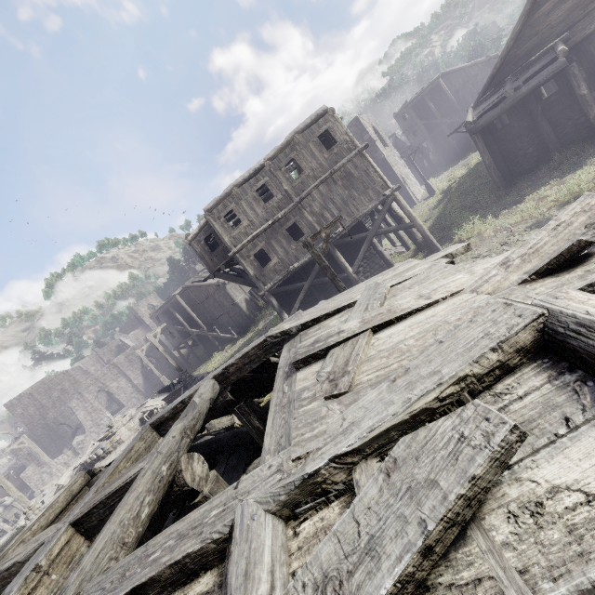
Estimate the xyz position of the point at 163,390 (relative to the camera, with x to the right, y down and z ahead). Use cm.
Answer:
(-1067, 742, 2362)

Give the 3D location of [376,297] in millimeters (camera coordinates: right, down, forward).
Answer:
(1149, 7, 4352)

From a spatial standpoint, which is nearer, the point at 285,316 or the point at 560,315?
the point at 560,315

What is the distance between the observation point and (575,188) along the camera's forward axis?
1194 cm

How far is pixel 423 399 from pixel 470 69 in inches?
2056

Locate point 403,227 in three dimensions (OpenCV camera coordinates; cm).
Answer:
(610, -402, 1705)

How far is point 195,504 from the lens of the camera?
4395mm

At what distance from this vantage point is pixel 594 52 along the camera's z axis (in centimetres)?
1491

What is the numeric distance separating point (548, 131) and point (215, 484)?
23.6 meters

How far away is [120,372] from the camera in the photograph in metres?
40.9

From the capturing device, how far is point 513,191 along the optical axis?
55.6 ft

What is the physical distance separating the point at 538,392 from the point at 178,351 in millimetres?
44439

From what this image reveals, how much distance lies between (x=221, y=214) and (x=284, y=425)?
16072 millimetres

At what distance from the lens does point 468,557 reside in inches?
47.9

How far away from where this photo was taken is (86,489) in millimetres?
7371

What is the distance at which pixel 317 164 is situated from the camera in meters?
16.5

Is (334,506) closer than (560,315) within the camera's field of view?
No

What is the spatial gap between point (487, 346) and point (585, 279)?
1388 millimetres

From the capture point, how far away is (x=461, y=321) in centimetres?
260

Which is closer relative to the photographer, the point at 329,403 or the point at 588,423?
the point at 588,423

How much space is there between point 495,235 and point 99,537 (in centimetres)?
1661

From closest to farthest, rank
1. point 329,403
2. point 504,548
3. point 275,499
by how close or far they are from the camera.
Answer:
point 504,548 < point 275,499 < point 329,403

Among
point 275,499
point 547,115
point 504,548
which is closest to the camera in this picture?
point 504,548
